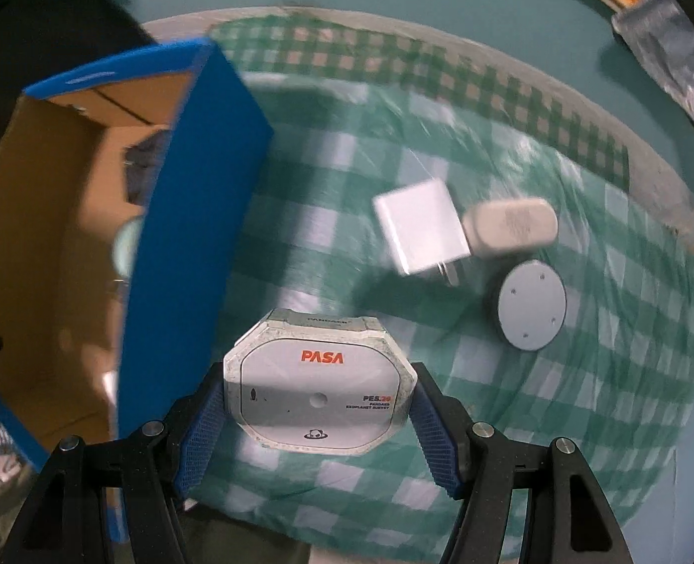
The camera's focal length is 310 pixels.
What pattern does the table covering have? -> Green and white checks
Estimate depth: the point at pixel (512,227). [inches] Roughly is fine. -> The depth is 7 in.
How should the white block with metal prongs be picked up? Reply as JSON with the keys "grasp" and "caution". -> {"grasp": "hold it by opposite sides of the white body", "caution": "avoid pressing on or bending the metal prongs"}
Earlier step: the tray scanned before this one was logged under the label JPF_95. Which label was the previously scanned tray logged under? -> JPF_95
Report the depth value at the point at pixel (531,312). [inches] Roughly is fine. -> It's 7 in away.
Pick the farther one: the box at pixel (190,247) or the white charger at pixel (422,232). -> It's the white charger.
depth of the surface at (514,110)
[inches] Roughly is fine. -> Approximately 20 in.
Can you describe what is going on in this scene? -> A gripper with two black jaws is at a pale, angular case with printed labels, above a table with a checked cover. A few small pale objects, including a white block with metal prongs, sit nearby. An open cardboard box with a blue outside stands on the left with some items inside.
